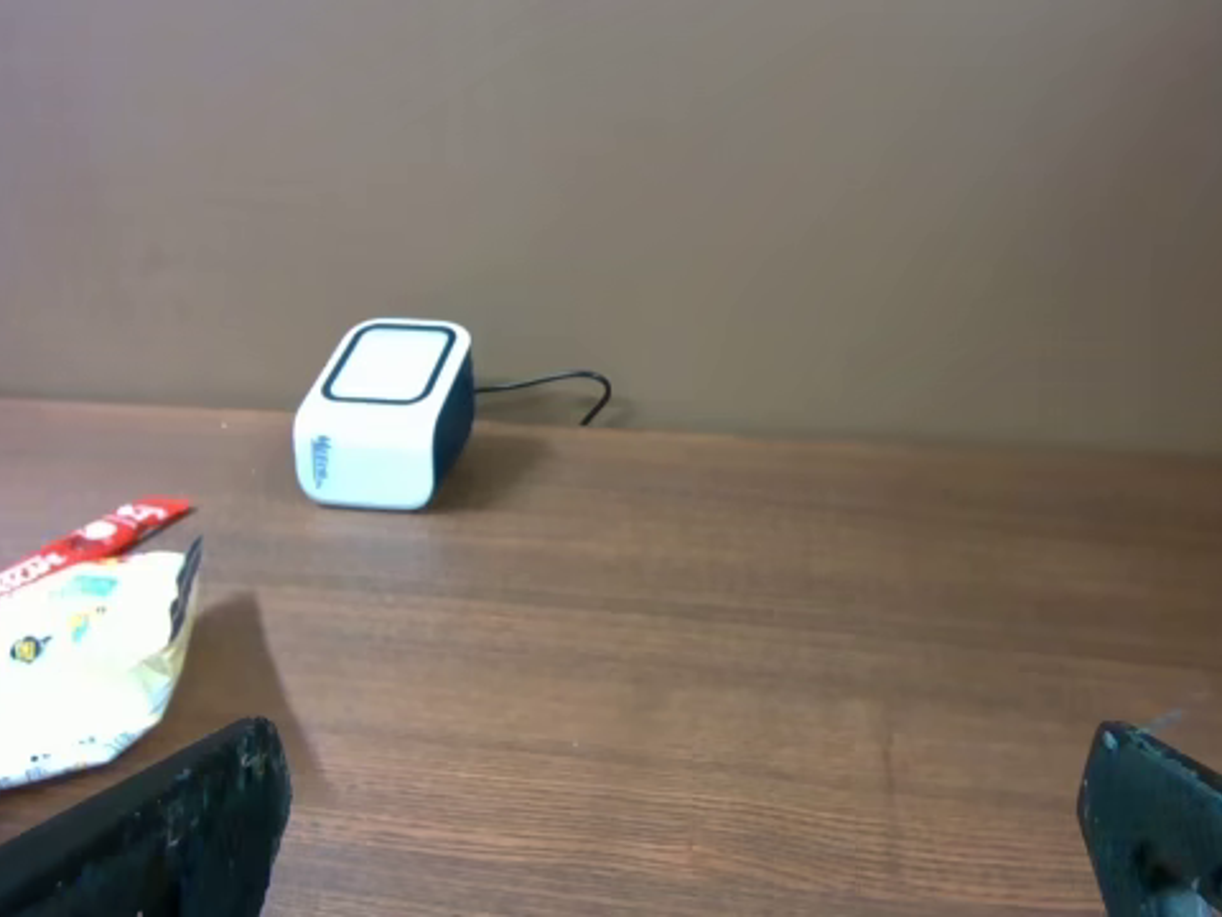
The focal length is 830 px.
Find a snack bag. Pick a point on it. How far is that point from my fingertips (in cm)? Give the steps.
Where the fingertips would meet: at (682, 760), depth ≈ 9.5 cm
Snack bag: at (21, 704), depth ≈ 30.8 cm
Forward = object depth − fingertip depth = 30.8 − 9.5 = 21.3 cm
Right of the fingertips ≈ -25.0 cm
Down from the fingertips ≈ 5.8 cm
Straight-line distance = √(forward² + right² + down²) = √(21.3² + (-25.0)² + 5.8²) = 33.4 cm
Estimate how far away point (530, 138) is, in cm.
56.2
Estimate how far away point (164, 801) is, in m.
0.073
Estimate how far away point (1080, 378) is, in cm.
60.2
